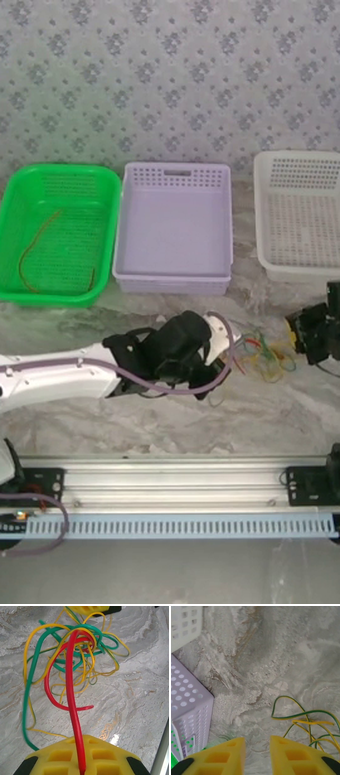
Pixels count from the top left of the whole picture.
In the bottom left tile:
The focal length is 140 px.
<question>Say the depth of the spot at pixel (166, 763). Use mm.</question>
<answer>212 millimetres</answer>
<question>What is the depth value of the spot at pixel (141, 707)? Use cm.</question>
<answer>23.3 centimetres</answer>
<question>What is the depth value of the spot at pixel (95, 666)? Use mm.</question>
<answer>238 millimetres</answer>
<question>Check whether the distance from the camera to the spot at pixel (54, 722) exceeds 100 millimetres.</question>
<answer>Yes</answer>
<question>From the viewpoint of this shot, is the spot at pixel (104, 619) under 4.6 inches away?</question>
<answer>No</answer>
